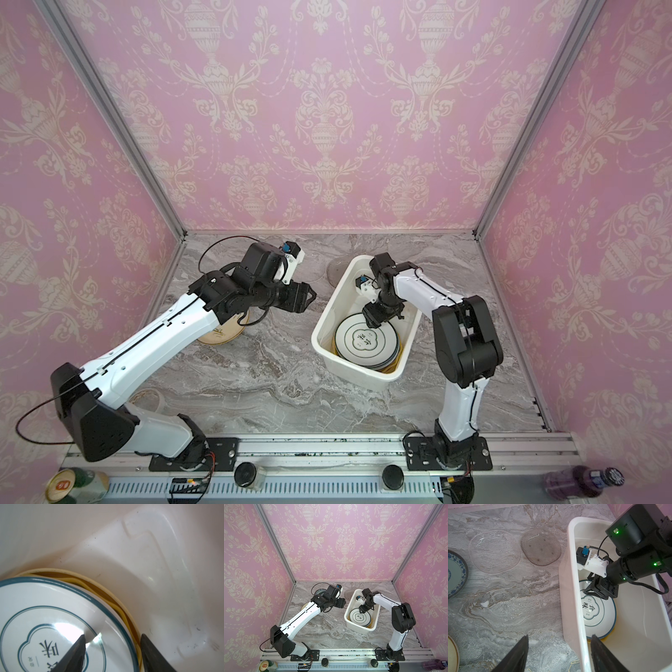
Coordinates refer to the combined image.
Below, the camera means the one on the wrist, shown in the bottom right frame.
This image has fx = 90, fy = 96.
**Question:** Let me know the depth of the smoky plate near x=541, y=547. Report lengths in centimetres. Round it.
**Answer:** 37 cm

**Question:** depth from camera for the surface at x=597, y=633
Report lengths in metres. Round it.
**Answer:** 0.30 m

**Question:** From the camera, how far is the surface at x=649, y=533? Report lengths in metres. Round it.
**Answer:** 0.15 m

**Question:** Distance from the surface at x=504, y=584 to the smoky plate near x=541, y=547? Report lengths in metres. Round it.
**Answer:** 0.19 m

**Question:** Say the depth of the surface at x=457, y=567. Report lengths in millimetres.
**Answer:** 281 mm

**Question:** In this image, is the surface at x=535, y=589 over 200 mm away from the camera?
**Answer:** yes

